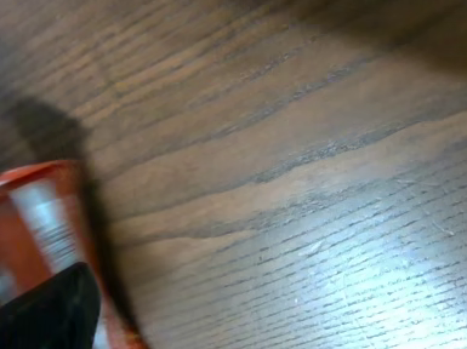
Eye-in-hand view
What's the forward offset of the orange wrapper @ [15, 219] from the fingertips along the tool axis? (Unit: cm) 6 centimetres
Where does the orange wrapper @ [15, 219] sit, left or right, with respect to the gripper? left
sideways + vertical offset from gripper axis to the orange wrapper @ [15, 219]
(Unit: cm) 11 centimetres left, then 3 centimetres down
